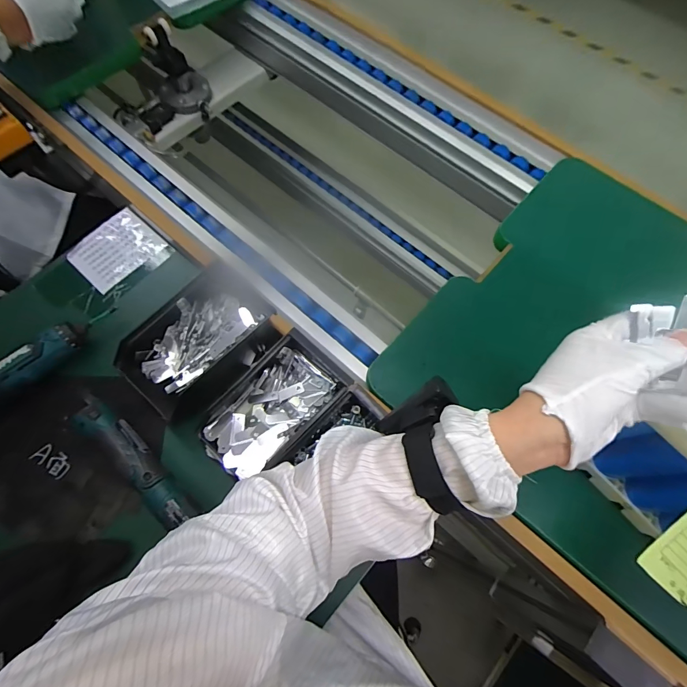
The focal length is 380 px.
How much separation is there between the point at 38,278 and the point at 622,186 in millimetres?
866

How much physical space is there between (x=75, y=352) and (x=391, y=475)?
17.75 inches

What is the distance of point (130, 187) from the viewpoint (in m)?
0.577

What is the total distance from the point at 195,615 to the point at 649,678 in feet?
1.448

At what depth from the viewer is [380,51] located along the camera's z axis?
2.370 ft

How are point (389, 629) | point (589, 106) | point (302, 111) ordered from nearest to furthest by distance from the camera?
point (389, 629), point (302, 111), point (589, 106)

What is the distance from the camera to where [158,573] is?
0.229 m

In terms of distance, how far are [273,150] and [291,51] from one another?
0.364m

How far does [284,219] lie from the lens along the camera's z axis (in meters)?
1.222

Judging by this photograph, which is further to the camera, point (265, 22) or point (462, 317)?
point (265, 22)

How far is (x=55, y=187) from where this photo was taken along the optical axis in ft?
2.468

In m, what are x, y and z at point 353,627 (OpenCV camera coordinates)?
(0.013, 0.344, 0.437)

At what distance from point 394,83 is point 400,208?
3.456 ft

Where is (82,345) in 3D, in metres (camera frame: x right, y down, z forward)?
(-0.346, 0.005, 0.506)

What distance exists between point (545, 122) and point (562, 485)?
2.296 metres

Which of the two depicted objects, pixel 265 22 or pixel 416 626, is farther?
pixel 416 626

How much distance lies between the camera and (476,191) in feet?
2.244

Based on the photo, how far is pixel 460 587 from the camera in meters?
1.031

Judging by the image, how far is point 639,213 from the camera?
56.0 cm

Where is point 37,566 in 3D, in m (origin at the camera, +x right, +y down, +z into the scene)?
(-0.313, 0.230, 0.378)

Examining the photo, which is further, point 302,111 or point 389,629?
point 302,111

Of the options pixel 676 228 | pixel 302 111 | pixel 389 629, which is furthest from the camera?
pixel 302 111

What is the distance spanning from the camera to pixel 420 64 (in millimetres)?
697
